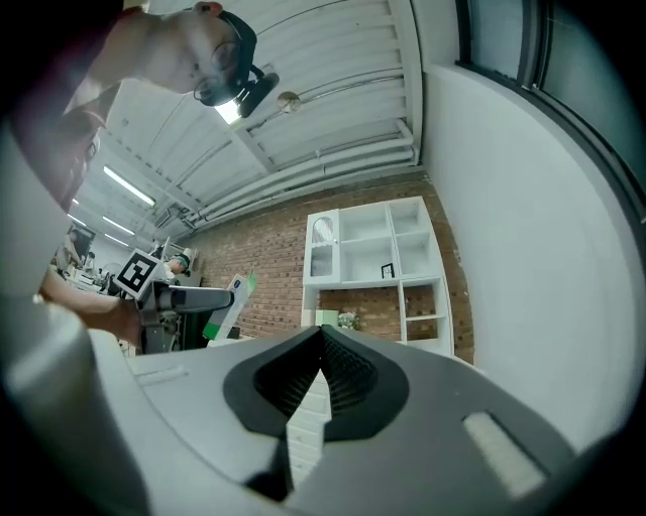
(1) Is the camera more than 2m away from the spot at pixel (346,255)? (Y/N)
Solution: N
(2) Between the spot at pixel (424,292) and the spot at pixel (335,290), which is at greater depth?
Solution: the spot at pixel (335,290)
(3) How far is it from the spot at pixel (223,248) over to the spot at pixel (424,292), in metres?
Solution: 2.83m
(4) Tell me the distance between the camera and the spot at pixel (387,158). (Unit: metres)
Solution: 1.38m
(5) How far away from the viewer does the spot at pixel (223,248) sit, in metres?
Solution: 2.32m
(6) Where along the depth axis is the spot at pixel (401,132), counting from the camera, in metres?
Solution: 1.38m
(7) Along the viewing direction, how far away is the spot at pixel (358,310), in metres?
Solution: 1.24m
